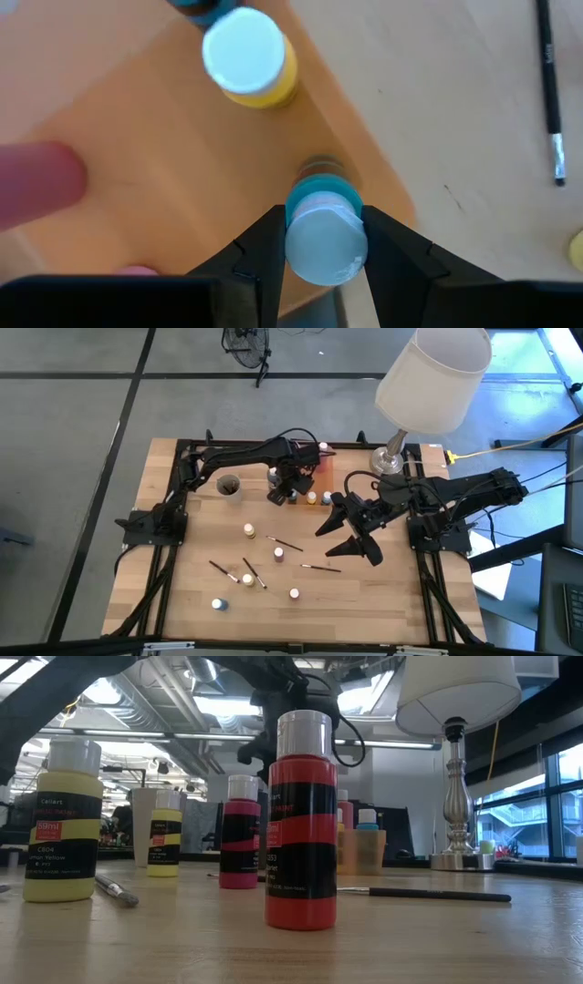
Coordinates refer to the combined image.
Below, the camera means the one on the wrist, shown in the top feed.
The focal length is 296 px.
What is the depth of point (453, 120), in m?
0.19
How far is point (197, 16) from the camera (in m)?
0.14
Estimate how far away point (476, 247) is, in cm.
20.5
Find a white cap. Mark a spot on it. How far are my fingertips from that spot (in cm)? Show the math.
Where the fingertips would meet: pixel (321, 218), depth ≈ 11.0 cm
White cap: pixel (247, 56), depth ≈ 9.4 cm
Forward = object depth − fingertip depth = 9.4 − 11.0 = -1.6 cm
Right of the fingertips ≈ -2.5 cm
Down from the fingertips ≈ -5.4 cm
Straight-line distance = √(forward² + right² + down²) = √((-1.6)² + (-2.5)² + (-5.4)²) = 6.2 cm
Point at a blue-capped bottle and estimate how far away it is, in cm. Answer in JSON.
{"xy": [325, 235], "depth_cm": 9.2}
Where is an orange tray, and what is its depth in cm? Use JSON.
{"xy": [138, 110], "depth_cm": 20.0}
